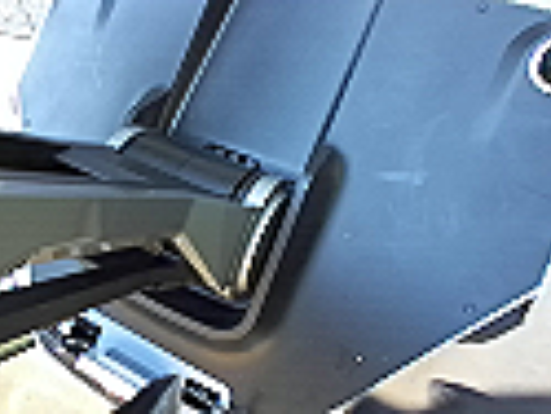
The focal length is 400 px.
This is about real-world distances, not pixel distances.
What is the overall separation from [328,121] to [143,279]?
248mm

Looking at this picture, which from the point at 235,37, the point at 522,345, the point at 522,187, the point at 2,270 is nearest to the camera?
the point at 2,270

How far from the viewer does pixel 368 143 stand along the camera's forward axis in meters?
0.40

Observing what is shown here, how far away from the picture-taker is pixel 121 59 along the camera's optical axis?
49.6 centimetres

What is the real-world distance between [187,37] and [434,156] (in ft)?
1.02

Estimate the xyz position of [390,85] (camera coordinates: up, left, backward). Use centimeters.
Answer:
(12.0, -11.3, -40.1)

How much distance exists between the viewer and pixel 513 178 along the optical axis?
1.200 feet

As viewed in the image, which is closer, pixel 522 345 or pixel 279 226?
pixel 279 226

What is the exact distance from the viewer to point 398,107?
396 mm

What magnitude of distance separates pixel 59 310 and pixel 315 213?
9.93 inches

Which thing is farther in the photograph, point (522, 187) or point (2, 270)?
point (522, 187)

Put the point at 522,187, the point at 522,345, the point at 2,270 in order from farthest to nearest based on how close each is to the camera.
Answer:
the point at 522,345 → the point at 522,187 → the point at 2,270

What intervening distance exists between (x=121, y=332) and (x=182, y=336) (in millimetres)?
80

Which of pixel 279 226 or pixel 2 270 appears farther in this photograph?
pixel 279 226

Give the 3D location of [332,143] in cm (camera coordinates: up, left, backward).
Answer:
(6.5, -5.7, -40.5)

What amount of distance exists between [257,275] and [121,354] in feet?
0.66

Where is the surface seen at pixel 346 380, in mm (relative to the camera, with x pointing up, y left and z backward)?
(-165, -66, -380)

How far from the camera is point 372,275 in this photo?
381 millimetres

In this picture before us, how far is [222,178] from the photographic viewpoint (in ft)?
1.16

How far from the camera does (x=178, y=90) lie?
1.566 ft

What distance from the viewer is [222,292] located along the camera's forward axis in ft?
1.13

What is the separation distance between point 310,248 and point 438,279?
4.66 inches

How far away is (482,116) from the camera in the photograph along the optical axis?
37.7 cm
